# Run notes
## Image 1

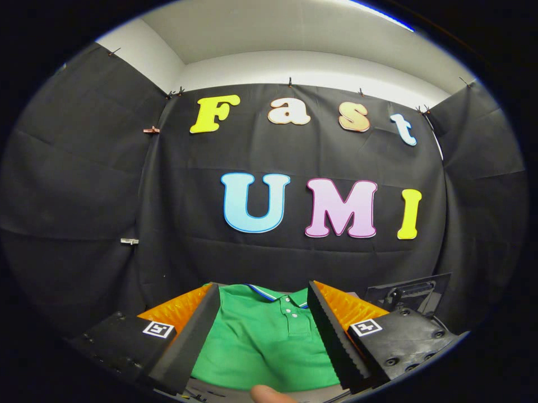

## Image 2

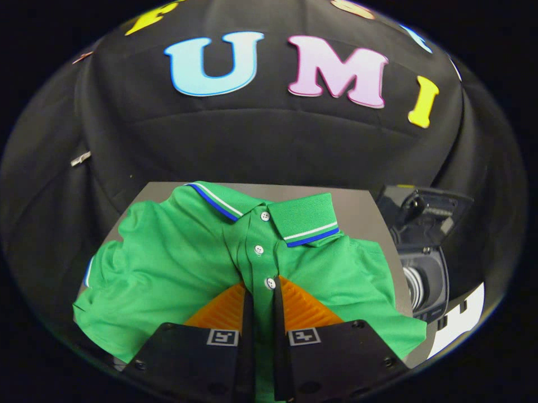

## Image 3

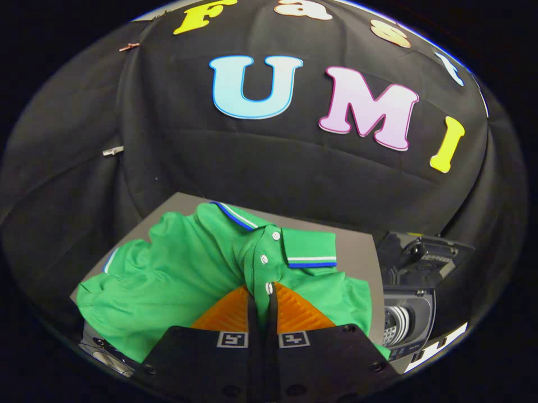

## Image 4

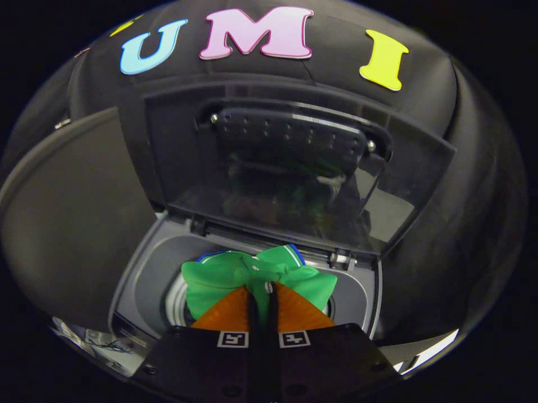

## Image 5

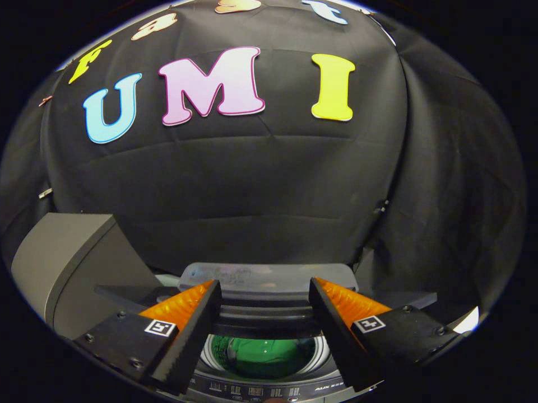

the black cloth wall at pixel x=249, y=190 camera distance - 28 inches.
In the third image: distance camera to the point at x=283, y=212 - 34 inches.
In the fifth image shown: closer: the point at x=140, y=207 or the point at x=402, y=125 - The point at x=402, y=125.
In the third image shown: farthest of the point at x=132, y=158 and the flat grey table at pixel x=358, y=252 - The point at x=132, y=158.
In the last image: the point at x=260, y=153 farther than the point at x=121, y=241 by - 16 inches.
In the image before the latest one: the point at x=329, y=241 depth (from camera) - 10 inches.
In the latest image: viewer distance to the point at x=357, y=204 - 31 inches.
